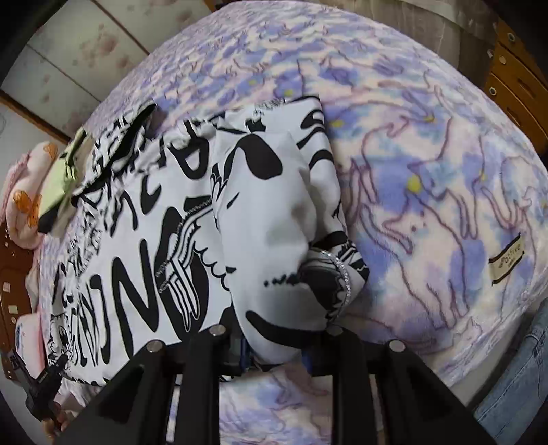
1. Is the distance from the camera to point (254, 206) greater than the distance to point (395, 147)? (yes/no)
No
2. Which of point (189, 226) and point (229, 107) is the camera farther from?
Point (229, 107)
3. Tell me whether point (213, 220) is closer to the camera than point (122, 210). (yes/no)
Yes
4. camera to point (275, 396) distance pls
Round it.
13 cm
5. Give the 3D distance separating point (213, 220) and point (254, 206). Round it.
9 cm
